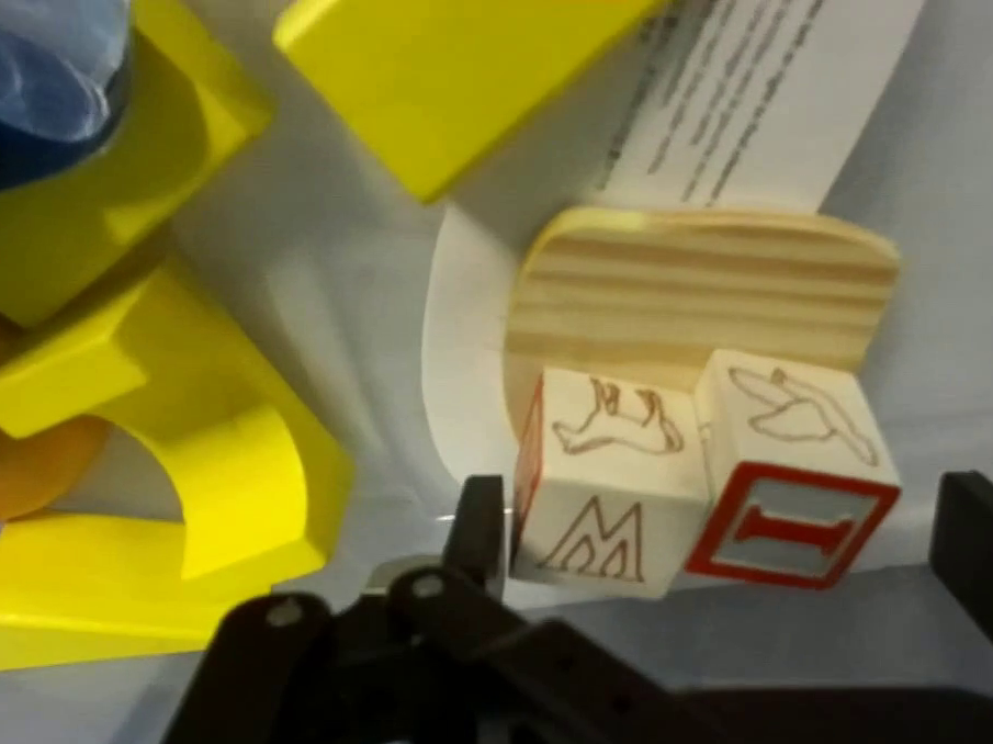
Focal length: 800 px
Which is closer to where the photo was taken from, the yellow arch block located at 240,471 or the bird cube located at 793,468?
the bird cube

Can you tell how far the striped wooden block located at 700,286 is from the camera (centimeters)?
~14.3 centimeters

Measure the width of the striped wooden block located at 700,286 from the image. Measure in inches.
~1.2 inches

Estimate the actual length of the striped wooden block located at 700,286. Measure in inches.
~2.7 inches

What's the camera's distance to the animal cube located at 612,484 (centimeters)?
~13.3 centimeters

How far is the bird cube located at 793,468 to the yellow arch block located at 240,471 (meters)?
~0.106 meters

